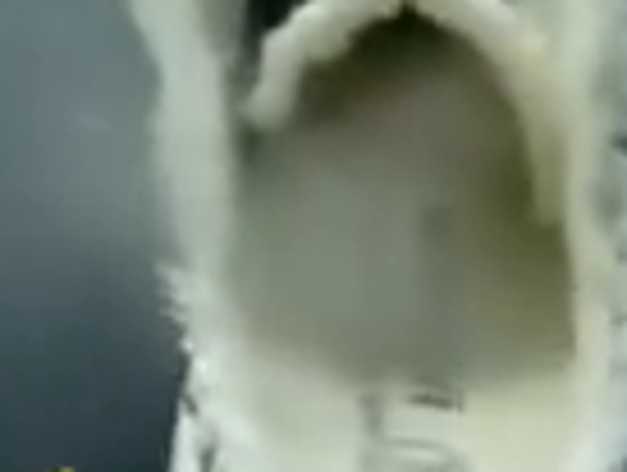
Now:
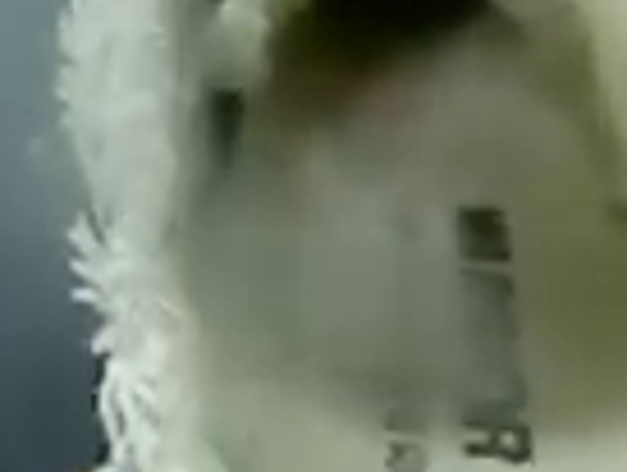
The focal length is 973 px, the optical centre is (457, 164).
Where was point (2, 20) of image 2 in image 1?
out of view
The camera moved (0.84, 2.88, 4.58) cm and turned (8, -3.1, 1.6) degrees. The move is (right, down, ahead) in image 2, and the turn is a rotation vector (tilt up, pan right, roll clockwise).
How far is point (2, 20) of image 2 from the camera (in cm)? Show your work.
In image 1: out of view, so can't triangulate
Depth ~ 25.1 cm
